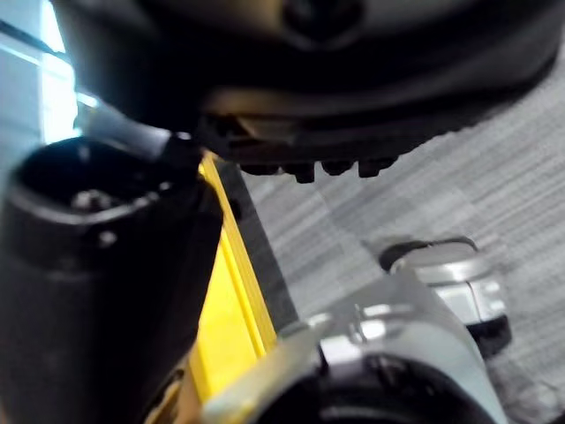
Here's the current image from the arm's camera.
how far between pixel <351, 197> and pixel <246, 228>
(in inches) Number only.
12.2
Find the depth of pixel <482, 147>. (in inches) Number only.
20.8
Pixel <304, 151> and pixel <547, 160>: which is further from the camera?
pixel <547, 160>
